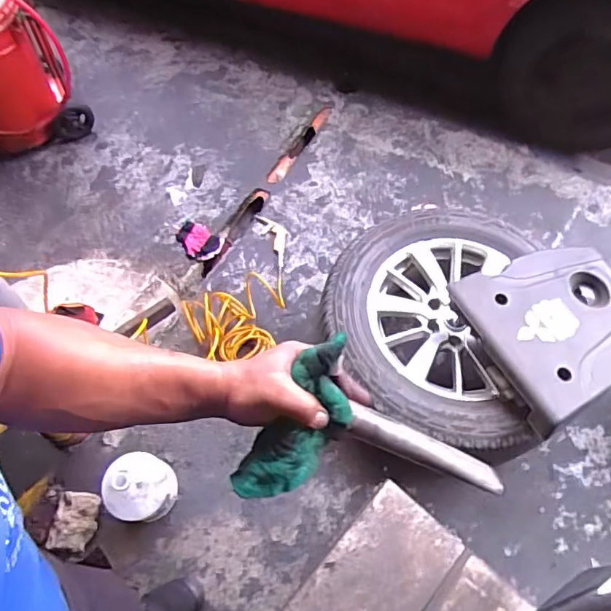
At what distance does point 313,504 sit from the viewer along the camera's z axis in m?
1.36

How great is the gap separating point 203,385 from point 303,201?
4.769 feet

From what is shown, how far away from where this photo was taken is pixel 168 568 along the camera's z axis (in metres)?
1.28

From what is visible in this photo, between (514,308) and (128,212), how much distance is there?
4.258 feet

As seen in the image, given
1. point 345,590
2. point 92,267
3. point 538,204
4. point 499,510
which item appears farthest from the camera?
point 538,204

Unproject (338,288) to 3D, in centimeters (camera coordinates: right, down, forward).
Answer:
(9.0, -4.6, 140.4)

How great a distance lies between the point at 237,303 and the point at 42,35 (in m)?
1.12

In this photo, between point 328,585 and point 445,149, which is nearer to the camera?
point 328,585

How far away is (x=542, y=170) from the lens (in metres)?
1.96

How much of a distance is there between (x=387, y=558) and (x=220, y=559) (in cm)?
47.2

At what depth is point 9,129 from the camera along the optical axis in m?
1.76

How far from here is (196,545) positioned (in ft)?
4.29

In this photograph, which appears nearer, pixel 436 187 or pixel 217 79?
pixel 436 187

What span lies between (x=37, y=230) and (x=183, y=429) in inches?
34.83

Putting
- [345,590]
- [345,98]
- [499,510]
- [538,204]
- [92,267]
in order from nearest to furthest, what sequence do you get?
[345,590] < [499,510] < [92,267] < [538,204] < [345,98]

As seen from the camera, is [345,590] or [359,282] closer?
[345,590]

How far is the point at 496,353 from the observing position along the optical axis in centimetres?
124.8

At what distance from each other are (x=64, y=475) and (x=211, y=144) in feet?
4.06

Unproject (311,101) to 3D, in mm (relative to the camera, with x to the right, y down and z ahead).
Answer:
(25, -824, 2094)

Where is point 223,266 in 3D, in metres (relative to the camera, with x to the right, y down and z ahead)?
(-0.264, -0.125, 1.667)

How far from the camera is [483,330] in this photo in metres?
1.27

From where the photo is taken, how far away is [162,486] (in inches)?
47.66

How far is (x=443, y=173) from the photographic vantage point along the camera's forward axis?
6.370 ft
